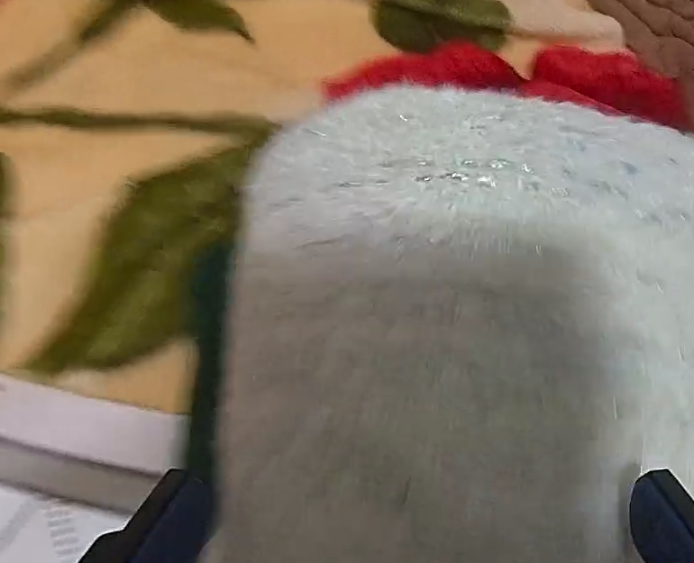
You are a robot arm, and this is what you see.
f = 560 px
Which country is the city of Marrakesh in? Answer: Morocco
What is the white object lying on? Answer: It is lying on a fabric with a red flower and green leaf pattern.
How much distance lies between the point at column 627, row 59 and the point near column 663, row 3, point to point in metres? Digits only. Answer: 0.127
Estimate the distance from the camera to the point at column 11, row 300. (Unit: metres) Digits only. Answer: 0.281
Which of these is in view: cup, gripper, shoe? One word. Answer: Gripper
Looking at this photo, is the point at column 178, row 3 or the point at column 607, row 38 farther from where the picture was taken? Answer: point at column 607, row 38
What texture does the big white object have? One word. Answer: Fluffy
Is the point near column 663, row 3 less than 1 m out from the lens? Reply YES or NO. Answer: YES.
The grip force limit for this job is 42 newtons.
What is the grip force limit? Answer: The grip force limit is 42 newtons.
